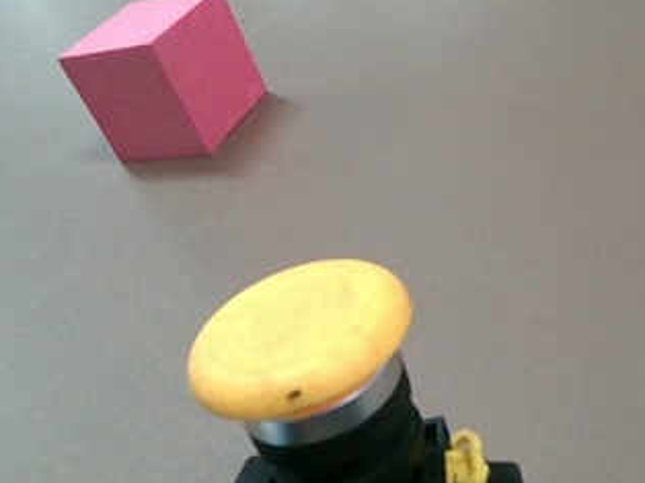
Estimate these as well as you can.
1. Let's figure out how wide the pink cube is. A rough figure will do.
79 millimeters
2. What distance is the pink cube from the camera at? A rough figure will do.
349 millimeters
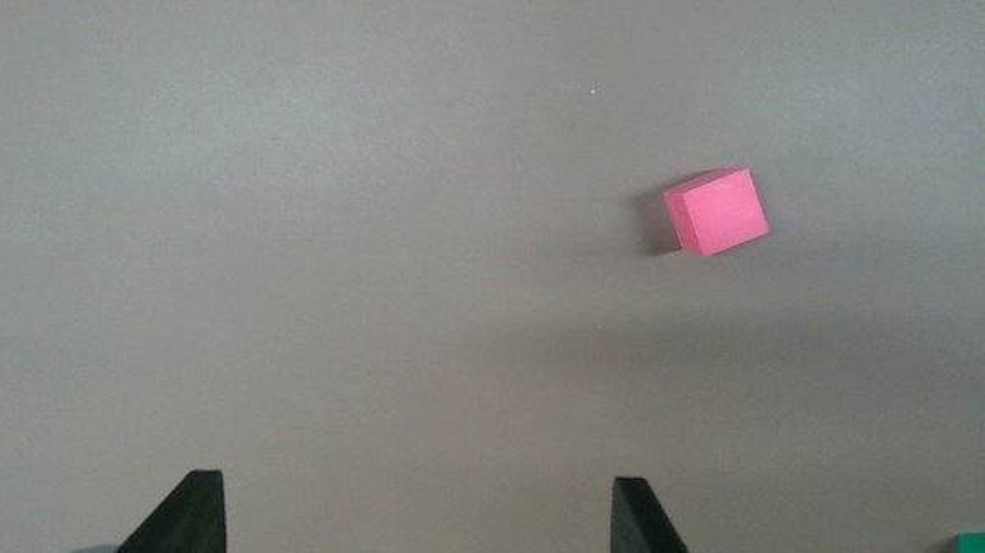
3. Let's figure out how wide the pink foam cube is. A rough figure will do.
73 millimeters
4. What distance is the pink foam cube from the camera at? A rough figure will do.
560 millimeters
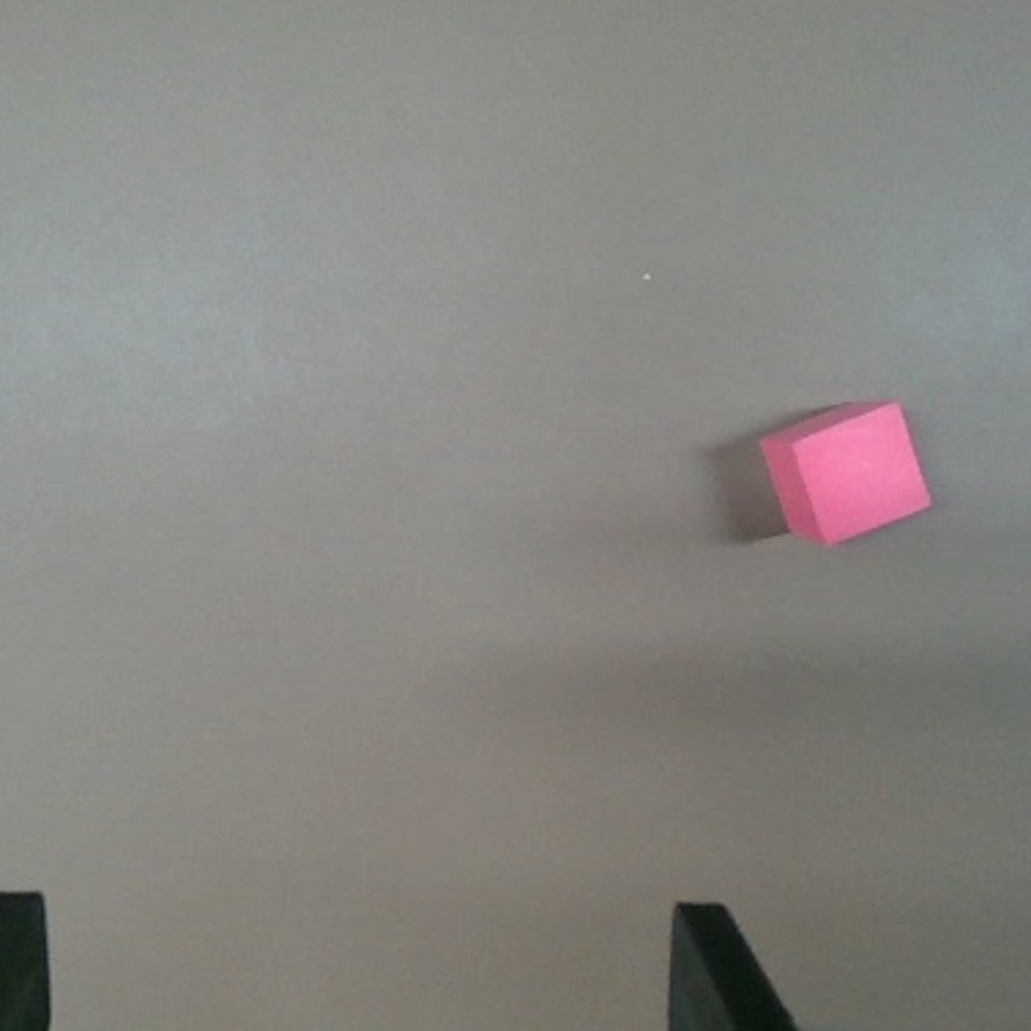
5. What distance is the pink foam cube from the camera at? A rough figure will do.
557 millimeters
